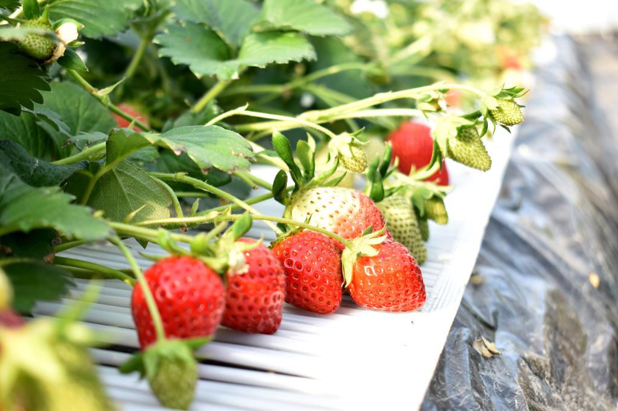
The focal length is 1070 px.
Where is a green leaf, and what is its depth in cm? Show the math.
Location: (219, 55)
Edges: (160, 49), (314, 53)
Size in pixels = sqrt((314 - 160)^2 + (53 - 49)^2) = 154 px
Actual size ≈ 9.1 cm
Distance = focal length * actual size / size in pixels = 1070 * 9.1 / 154 = 63.2 cm
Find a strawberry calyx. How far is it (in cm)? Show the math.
Location: (360, 250)
Edges: (341, 272), (385, 224)
Size in pixels = sqrt((385 - 341)^2 + (272 - 224)^2) = 65 px
Actual size ≈ 3.0 cm
Distance = focal length * actual size / size in pixels = 1070 * 3.0 / 65 = 49.4 cm
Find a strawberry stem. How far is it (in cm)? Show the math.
Location: (237, 216)
Edges: (135, 223), (346, 240)
Size in pixels = sqrt((346 - 135)^2 + (240 - 223)^2) = 212 px
Actual size ≈ 9.2 cm
Distance = focal length * actual size / size in pixels = 1070 * 9.2 / 212 = 46.4 cm
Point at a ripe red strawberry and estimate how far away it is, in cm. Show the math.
Location: (256, 292)
Edges: (250, 332), (263, 244)
Size in pixels = sqrt((263 - 250)^2 + (332 - 244)^2) = 89 px
Actual size ≈ 3.7 cm
Distance = focal length * actual size / size in pixels = 1070 * 3.7 / 89 = 44.5 cm
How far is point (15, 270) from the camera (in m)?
0.42
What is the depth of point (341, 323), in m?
0.49
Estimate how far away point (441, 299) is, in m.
0.52
